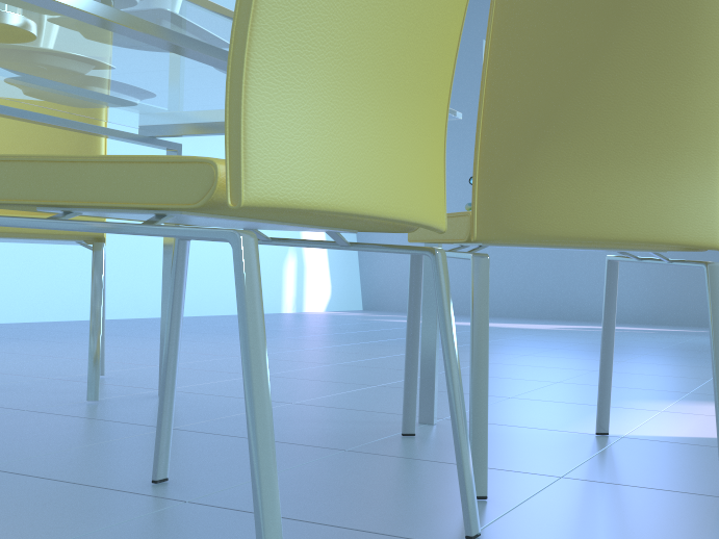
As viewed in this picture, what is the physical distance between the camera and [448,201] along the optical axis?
21.8 feet

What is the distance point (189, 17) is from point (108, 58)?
0.29 metres

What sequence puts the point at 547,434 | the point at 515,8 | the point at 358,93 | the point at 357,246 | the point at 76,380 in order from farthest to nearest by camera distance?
the point at 76,380 > the point at 547,434 > the point at 515,8 > the point at 357,246 > the point at 358,93

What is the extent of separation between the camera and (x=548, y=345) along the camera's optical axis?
151 inches

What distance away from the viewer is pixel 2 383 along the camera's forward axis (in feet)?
7.25

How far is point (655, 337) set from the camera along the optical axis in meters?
4.59

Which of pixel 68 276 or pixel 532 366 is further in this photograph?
pixel 68 276

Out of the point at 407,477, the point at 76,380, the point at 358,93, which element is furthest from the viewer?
the point at 76,380

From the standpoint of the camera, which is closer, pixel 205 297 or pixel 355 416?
pixel 355 416

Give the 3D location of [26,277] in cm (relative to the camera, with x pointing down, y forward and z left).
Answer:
(4, 444, 155)

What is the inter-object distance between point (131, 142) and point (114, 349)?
54.6 inches

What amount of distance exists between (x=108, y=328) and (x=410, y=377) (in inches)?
113

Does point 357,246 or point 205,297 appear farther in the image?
point 205,297

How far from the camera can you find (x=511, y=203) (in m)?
1.21

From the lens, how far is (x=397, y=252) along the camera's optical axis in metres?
1.03

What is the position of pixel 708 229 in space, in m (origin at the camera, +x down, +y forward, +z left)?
(-0.06, 1.25, -0.48)

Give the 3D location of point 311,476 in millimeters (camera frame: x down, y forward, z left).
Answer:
(286, 1285, 66)

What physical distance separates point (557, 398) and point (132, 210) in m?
1.54

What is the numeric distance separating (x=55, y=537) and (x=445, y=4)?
0.68 m

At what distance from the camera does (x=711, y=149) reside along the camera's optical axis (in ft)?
4.09

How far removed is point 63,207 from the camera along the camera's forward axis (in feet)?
2.82

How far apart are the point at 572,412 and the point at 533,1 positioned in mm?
1031

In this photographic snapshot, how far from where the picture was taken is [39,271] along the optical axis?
177 inches
